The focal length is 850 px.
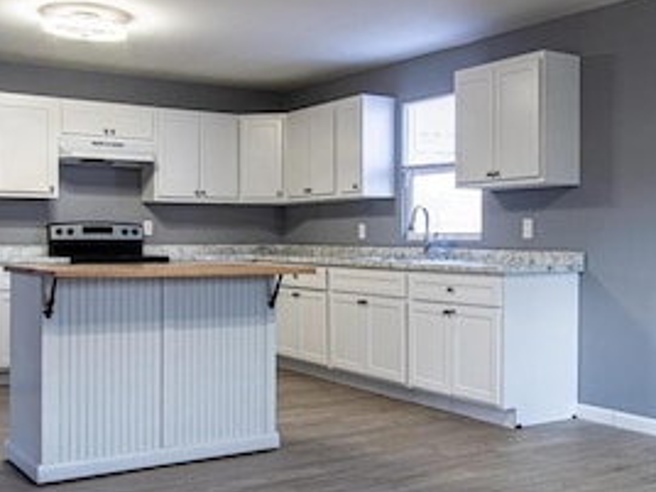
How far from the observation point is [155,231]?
299 inches

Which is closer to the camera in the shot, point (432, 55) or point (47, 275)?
point (47, 275)

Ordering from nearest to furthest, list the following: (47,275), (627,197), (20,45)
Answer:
1. (47,275)
2. (627,197)
3. (20,45)

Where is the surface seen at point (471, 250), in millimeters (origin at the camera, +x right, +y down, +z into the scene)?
(1020, 40, 6009)

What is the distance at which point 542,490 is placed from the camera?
3640 millimetres

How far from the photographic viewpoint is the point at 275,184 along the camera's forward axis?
7.69 metres

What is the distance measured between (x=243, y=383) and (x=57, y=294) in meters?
1.05

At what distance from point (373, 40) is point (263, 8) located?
3.65 ft

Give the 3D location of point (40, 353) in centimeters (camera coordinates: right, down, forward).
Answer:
(-128, 48, 381)

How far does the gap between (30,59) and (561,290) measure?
444cm

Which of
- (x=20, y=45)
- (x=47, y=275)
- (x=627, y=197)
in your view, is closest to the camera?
(x=47, y=275)

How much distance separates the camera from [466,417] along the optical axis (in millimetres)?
5199

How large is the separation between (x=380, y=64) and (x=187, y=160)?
188cm

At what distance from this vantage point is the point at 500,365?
15.8 feet

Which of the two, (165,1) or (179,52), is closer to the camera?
(165,1)

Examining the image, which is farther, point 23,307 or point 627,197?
point 627,197

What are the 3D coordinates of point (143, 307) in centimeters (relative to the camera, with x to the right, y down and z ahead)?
(-87, 29, 401)

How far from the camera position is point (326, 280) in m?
6.50

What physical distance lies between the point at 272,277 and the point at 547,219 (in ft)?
6.75

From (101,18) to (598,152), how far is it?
311 cm

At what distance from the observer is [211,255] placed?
786 cm

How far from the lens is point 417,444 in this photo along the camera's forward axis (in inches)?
178

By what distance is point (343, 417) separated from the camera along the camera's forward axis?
17.1 ft
